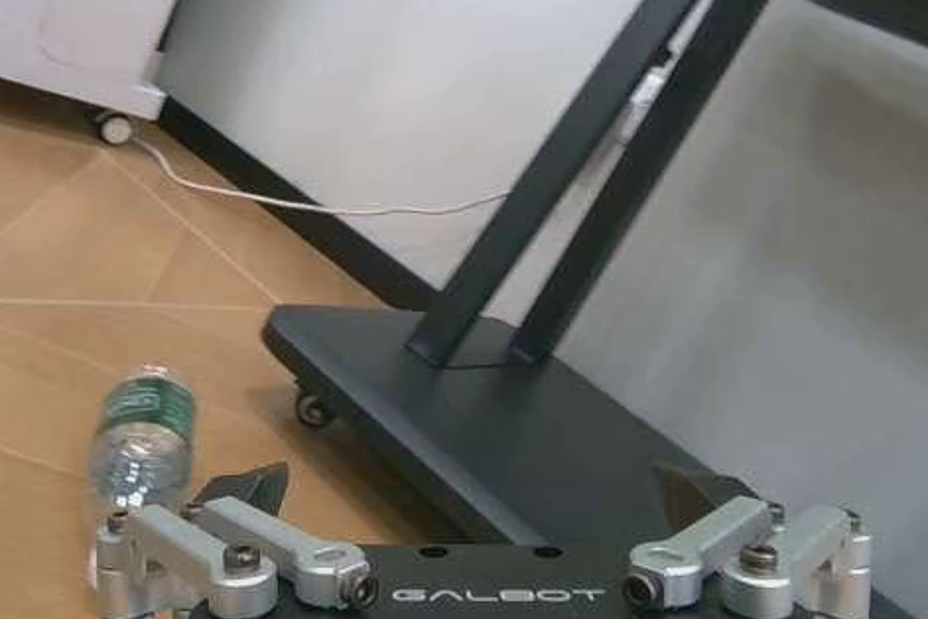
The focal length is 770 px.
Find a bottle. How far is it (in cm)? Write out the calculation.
Position in the image: (138, 424)
Edge pixels: (95, 434), (193, 442)
Size in pixels = sqrt((193 - 95)**2 + (442 - 434)**2) = 98 px
True size ~ 5.6 cm
Distance = focal length * true size / size in pixels = 770 * 5.6 / 98 = 44.0 cm
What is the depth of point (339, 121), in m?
1.17
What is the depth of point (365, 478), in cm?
64.2
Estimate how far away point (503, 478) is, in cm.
56.4
